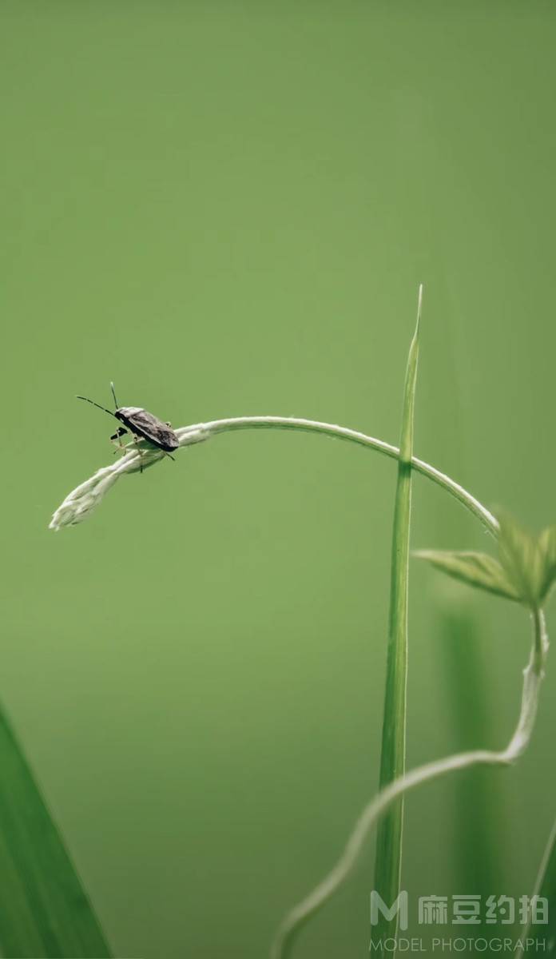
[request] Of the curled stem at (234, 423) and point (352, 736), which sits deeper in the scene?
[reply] point (352, 736)
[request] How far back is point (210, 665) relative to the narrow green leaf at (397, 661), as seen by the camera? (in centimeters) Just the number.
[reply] 6.3
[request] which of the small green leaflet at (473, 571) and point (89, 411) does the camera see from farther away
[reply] point (89, 411)
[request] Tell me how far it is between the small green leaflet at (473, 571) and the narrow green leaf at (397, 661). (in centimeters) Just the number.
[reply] 1.9
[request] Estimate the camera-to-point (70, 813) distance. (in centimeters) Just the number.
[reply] 18.7
